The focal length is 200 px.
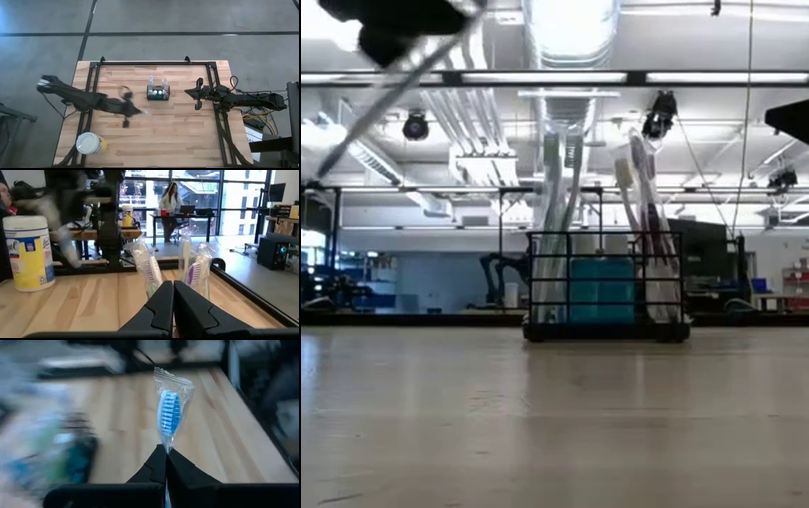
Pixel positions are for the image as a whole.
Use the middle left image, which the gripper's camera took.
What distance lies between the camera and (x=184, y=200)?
15.936 ft

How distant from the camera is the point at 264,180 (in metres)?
4.788

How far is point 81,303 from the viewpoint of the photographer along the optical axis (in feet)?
1.668

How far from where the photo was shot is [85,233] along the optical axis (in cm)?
167.5

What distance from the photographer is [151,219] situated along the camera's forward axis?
15.455 ft

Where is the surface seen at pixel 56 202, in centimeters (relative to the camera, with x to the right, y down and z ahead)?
(-16.8, -9.4, 36.3)

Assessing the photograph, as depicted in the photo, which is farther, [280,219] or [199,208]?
[199,208]

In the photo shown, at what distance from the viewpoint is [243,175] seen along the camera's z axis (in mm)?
4747

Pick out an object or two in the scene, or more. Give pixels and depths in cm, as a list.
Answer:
- table (138,291): 57.5 cm

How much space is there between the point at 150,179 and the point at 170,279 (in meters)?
4.384

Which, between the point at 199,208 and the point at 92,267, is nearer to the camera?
the point at 92,267

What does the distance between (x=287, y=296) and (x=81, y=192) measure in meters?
2.533

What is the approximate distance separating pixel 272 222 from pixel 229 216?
153.3 centimetres

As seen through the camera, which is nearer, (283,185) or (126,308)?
(126,308)

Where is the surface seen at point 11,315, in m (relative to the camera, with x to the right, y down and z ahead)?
(-0.315, 0.141, 0.459)

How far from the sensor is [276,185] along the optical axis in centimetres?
344.4

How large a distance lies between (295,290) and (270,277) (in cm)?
40.1

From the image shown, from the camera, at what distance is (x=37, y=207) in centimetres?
37.7
